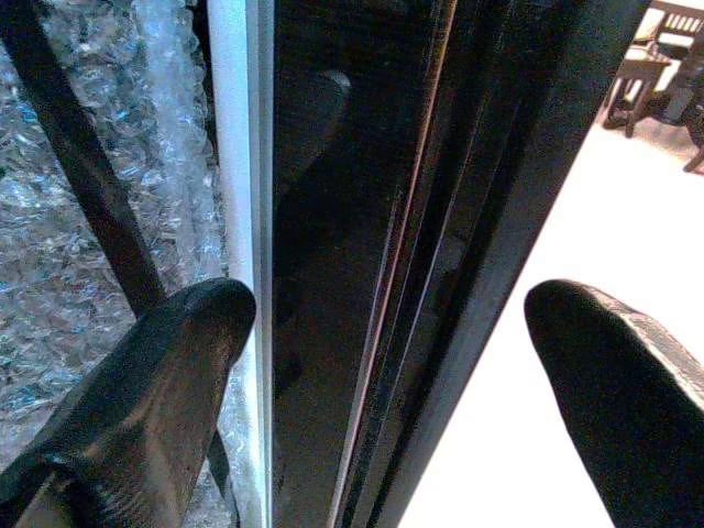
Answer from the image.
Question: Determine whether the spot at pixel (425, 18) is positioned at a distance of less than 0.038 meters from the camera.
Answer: no

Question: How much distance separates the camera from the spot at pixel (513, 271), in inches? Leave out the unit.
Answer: 4.1

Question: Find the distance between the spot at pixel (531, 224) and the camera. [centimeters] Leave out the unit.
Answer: 9.7

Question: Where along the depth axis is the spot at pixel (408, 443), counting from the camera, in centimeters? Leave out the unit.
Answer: 16.2

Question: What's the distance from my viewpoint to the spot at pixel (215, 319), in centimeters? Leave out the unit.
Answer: 8.1

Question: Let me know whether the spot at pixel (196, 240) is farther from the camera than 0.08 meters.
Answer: yes

